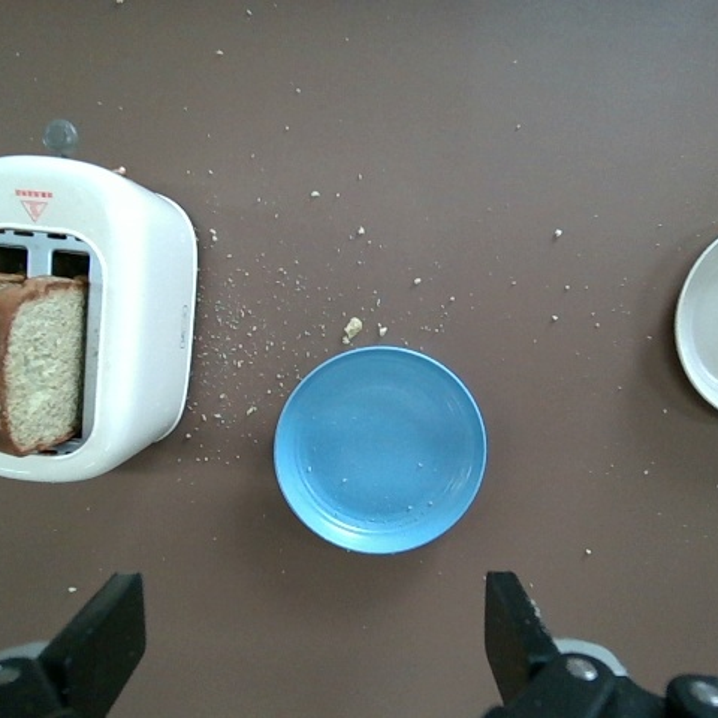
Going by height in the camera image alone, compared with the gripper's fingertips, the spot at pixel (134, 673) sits lower.
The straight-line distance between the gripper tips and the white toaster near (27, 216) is 33.3cm.
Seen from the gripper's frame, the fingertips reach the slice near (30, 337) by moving 18.0cm left, 6.3cm up and 18.0cm forward.
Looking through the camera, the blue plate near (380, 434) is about 55.6cm away.
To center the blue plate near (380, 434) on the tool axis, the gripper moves 3.6cm right and 3.8cm down.
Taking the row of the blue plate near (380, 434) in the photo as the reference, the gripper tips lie below it.
